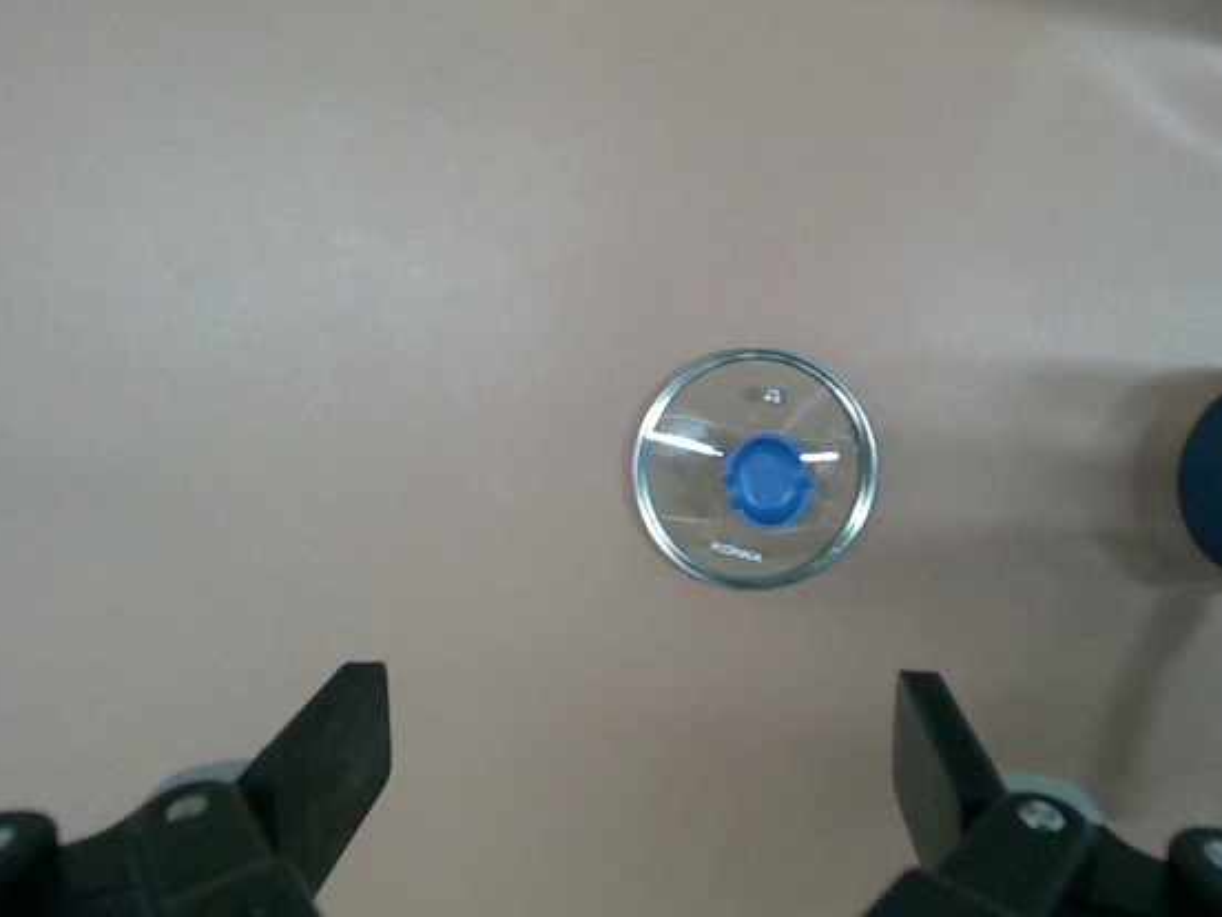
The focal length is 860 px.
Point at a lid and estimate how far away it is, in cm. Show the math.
Location: (756, 470)
Edges: (634, 469), (875, 469)
Size in pixels = 875 - 634 = 241 px
True size ≈ 17.3 cm
Depth = focal length · true size / size in pixels = 860 · 17.3 / 241 = 61.7 cm
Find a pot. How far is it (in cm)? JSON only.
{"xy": [1220, 519], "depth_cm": 59.3}
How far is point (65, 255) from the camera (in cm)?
56.4
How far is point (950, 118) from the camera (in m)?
0.619
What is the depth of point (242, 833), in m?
0.103
